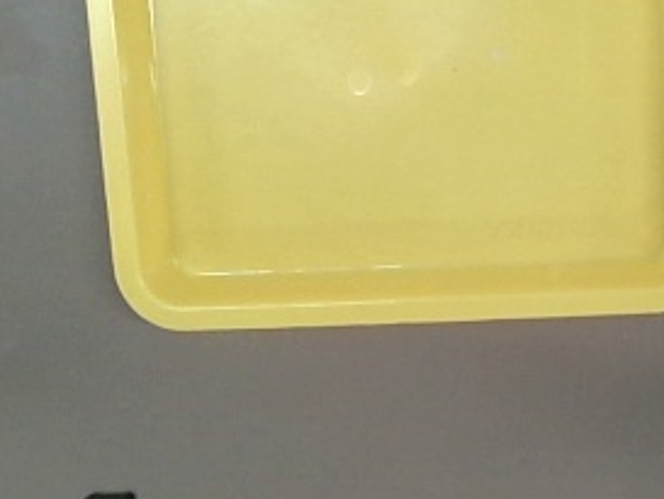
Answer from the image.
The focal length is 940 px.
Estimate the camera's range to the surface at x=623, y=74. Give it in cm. 50cm
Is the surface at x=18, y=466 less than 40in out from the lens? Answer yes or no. yes
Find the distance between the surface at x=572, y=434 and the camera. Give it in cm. 55cm
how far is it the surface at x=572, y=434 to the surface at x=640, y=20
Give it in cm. 24cm
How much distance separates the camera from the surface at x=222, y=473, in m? 0.59m
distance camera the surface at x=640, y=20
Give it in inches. 19in
